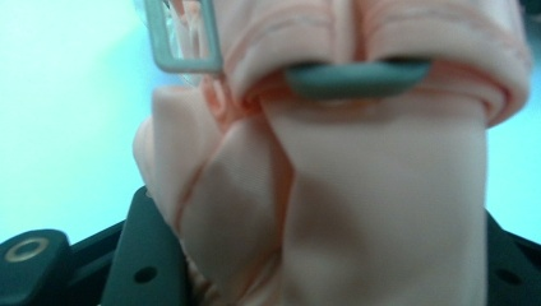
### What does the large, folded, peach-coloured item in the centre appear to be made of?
Fabric

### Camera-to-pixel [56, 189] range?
147 mm.

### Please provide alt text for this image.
A close-up shows folded peach cloth with smooth grey fittings, in front of dark gripper parts against a pale blue-green background.

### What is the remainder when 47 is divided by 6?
The remainder is 5, because 6 multiplied by 7 is 42.

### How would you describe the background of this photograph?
Plain, bright, pale blue-green

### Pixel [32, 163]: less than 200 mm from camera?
Yes.

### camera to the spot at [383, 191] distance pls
51 mm.

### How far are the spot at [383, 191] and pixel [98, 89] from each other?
176 mm.

